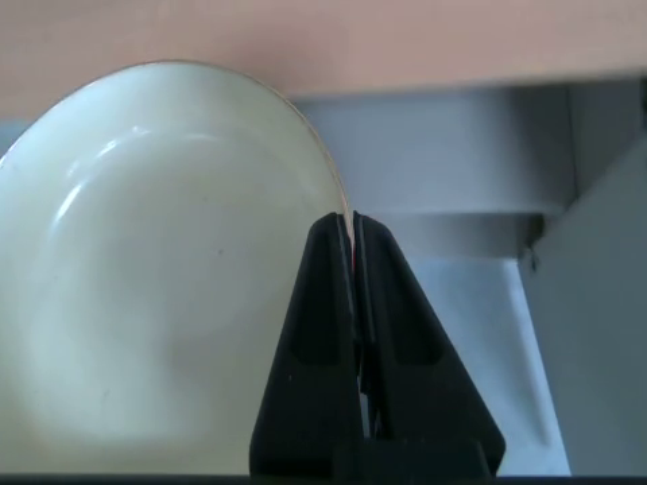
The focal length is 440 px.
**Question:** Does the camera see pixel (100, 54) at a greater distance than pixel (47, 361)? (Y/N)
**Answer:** Y

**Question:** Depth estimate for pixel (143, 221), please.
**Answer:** 167 mm

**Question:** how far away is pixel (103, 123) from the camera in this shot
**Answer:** 164 mm

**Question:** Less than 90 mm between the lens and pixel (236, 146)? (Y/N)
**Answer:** N

